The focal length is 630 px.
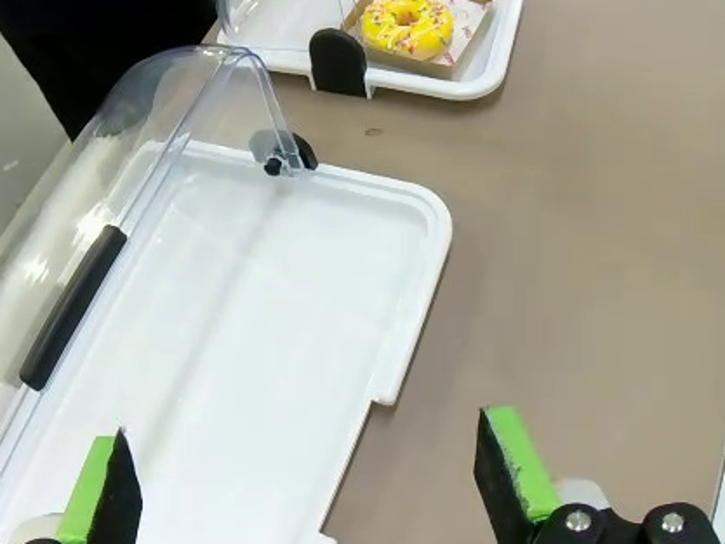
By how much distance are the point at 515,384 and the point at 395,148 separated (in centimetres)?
24.0

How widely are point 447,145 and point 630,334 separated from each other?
0.23m

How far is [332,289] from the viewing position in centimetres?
49.7

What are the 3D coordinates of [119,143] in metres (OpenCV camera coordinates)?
(-0.148, -0.078, 0.358)

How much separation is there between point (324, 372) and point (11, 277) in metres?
0.23

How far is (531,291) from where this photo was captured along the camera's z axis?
0.48 meters

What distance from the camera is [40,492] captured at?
1.426 feet

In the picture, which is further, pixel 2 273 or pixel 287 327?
pixel 287 327

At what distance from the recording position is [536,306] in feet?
1.57

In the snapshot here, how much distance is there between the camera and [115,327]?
502 mm

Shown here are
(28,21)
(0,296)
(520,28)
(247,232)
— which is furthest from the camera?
(28,21)

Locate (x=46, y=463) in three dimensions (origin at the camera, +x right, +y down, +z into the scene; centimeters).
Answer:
(-25.1, 15.9, 44.7)

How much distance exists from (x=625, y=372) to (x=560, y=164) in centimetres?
19.5

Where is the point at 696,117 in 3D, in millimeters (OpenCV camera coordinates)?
(332, -146, 548)

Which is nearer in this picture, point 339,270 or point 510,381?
point 510,381

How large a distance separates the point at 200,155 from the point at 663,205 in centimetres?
42.0

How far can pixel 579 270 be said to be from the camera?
0.49 meters

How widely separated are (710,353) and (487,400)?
185 mm

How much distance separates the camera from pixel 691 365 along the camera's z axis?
0.44 metres

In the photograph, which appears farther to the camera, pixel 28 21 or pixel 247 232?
pixel 28 21

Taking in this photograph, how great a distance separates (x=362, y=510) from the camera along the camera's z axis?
0.42 metres

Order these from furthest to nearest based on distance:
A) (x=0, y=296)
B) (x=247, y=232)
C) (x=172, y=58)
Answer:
1. (x=247, y=232)
2. (x=172, y=58)
3. (x=0, y=296)

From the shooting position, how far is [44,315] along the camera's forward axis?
11.95 inches
